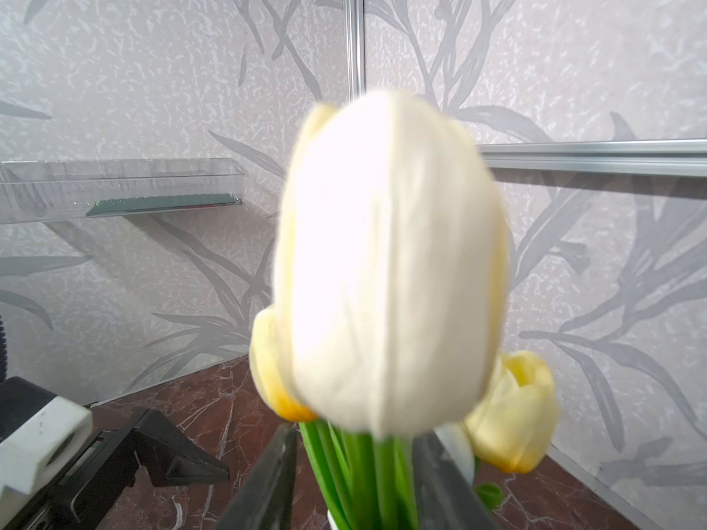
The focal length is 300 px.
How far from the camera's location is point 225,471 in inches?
9.21

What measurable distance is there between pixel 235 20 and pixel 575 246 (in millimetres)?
690

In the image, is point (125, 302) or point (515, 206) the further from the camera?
point (125, 302)

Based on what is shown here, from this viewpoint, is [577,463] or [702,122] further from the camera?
[577,463]

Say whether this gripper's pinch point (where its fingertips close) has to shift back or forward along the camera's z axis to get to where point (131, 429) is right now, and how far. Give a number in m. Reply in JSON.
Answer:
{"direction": "forward", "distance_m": 0.136}

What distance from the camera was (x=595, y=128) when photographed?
0.351m

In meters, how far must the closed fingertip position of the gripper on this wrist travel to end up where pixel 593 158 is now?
0.390

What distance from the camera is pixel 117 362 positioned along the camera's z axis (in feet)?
2.070

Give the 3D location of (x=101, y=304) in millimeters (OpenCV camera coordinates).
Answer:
(-503, 74, 591)

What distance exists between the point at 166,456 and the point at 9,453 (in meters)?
0.117

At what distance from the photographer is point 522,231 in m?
0.450

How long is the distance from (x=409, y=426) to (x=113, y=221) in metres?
0.695

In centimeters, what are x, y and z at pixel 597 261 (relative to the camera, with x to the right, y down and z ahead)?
(30.6, -0.4, 37.5)

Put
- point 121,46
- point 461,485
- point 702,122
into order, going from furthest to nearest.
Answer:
point 121,46, point 702,122, point 461,485

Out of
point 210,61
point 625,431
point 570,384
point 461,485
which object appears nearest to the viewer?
point 461,485

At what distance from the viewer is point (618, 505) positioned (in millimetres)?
383

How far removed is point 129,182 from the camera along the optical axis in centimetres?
54.3

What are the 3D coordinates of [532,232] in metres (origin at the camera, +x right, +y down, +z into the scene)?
(0.262, -0.044, 0.438)

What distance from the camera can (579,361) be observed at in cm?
41.4

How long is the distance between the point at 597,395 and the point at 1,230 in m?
0.950

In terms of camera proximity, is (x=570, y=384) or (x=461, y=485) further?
(x=570, y=384)

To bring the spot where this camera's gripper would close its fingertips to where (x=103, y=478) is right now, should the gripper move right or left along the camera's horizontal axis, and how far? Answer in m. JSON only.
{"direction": "left", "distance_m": 0.173}

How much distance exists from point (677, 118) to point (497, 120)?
198mm

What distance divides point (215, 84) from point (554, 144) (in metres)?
0.594

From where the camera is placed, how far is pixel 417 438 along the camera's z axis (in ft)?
0.275

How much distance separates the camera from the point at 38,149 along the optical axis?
1.611 ft

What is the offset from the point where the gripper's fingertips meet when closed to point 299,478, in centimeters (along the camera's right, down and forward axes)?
(-7.3, 22.7, 31.8)
